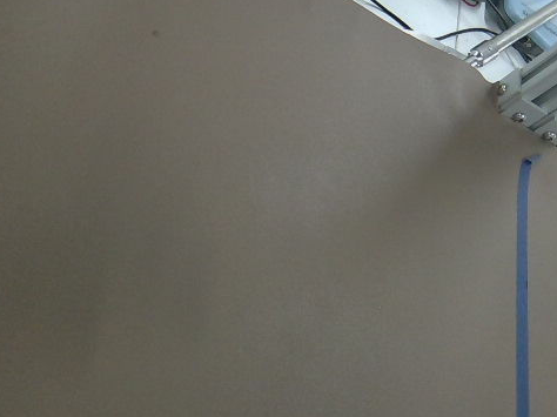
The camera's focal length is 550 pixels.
Operator: How far away from the viewer does point column 100, row 391 sit (cm)?
Robot: Estimated at 22.7 centimetres.
Operator: How far away from the viewer does point column 468, row 18 sit (cm)?
Robot: Estimated at 64.9 centimetres.
Operator: How far away from the viewer does point column 350, row 126 sit (cm)?
Robot: Estimated at 34.7 centimetres.
Operator: How far away from the viewer does point column 485, row 208 sit (cm)?
Robot: Estimated at 37.3 centimetres.
Operator: How far away from the viewer does point column 261, row 403 sit (cm)?
Robot: Estimated at 25.2 centimetres.
Operator: How far away from the viewer does point column 17, row 376 sit (cm)?
Robot: Estimated at 21.8 centimetres.
Operator: What's the camera depth reading for point column 170, row 335 (cm)?
Robot: That's 24.7 centimetres.
